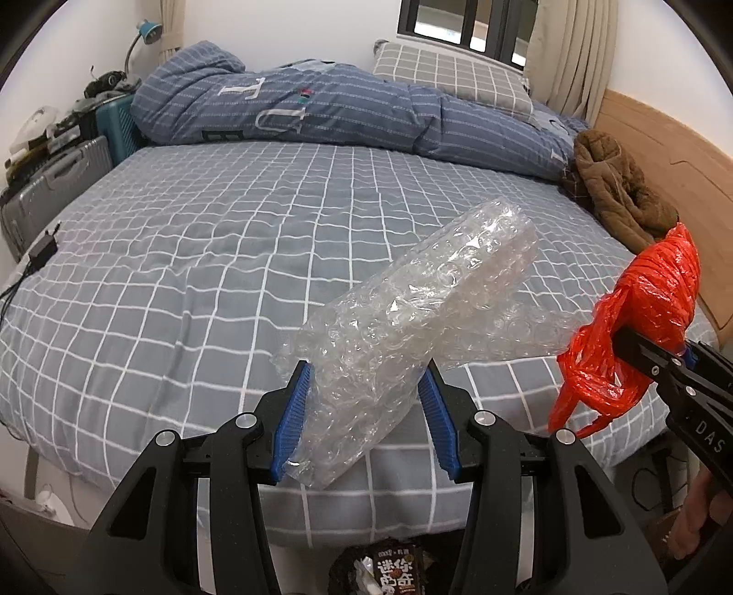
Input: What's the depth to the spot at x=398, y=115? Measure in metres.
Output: 0.659
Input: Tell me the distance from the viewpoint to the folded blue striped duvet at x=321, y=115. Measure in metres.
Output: 0.657
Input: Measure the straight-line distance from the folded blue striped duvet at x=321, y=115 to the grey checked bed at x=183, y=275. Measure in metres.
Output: 0.624
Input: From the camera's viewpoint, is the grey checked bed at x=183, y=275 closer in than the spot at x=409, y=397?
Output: no
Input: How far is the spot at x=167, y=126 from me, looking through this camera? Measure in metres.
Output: 0.641
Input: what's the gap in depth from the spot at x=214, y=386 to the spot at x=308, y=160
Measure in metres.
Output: 0.428
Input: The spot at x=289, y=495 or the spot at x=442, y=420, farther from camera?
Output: spot at x=289, y=495
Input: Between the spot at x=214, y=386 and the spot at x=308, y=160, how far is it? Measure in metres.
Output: 0.596
